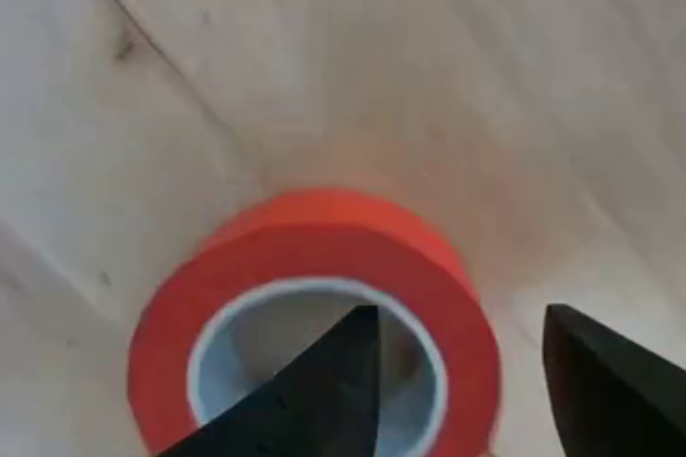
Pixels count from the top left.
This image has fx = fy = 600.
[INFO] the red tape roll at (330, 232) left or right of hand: left
